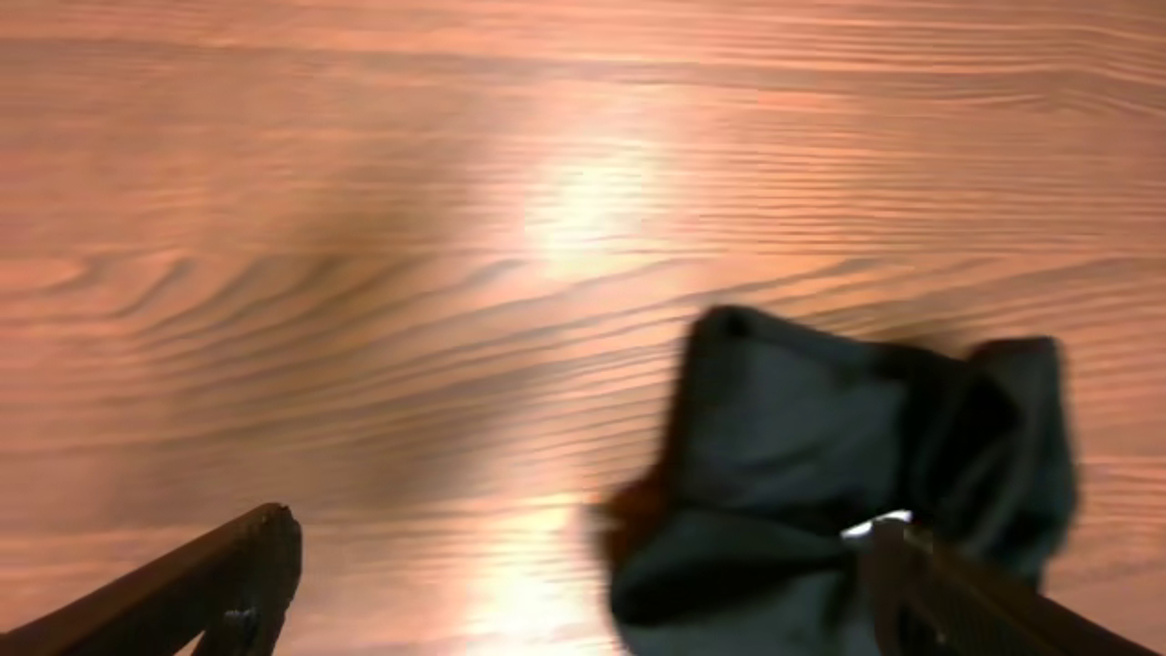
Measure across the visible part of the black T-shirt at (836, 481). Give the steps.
Actual span ≈ 20.9 cm
Opposite edges: (640, 481), (1077, 481)
Span in pixels = 1077 - 640 = 437 px
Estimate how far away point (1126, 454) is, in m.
0.364
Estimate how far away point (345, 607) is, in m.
0.289
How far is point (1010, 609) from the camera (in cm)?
6.5
